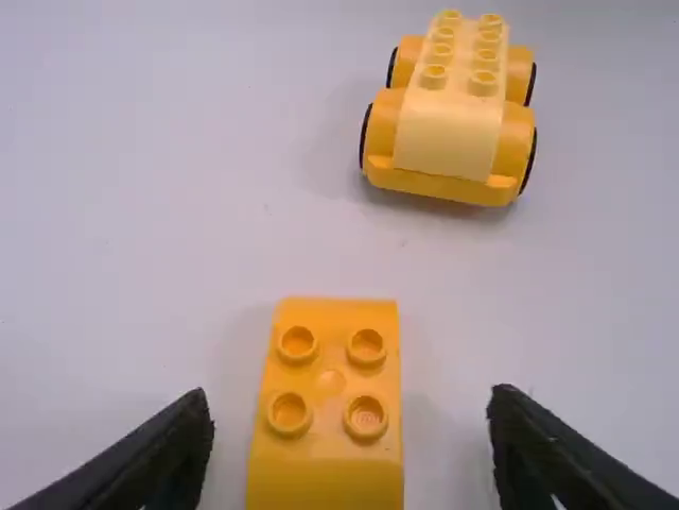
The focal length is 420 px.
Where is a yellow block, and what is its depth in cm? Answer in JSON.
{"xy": [326, 452], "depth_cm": 8.4}
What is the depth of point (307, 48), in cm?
24.2
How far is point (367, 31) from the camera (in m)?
0.26
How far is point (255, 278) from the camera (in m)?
0.14
